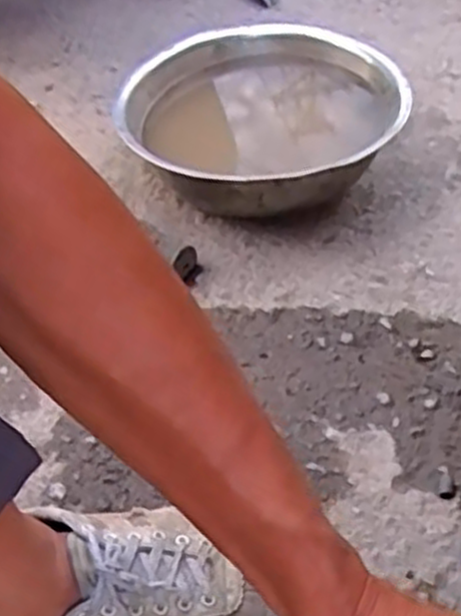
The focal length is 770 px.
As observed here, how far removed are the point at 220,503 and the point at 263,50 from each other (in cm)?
69.2

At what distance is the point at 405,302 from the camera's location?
70.1 cm

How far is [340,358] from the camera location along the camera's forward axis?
66.8 centimetres

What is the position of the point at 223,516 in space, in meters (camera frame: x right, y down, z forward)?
(-0.003, 0.089, 0.317)

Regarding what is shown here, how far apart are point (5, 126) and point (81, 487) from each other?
36.5 centimetres

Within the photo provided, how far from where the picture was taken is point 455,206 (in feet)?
2.587

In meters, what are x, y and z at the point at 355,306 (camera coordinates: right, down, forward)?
(0.114, 0.001, 0.701)

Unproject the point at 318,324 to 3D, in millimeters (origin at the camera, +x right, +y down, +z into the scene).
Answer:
(80, 17, 693)

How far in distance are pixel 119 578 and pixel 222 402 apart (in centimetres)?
20.2

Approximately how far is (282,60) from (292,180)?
0.885 feet

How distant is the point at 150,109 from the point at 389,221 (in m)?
0.280

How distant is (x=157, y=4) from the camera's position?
107.8 centimetres

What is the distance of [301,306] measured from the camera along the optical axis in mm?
709

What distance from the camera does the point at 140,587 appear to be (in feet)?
1.511

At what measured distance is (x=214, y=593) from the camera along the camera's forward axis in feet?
1.589

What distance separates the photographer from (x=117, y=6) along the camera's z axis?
3.576ft

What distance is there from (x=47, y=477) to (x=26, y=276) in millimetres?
342

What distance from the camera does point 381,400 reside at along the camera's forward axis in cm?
63.3
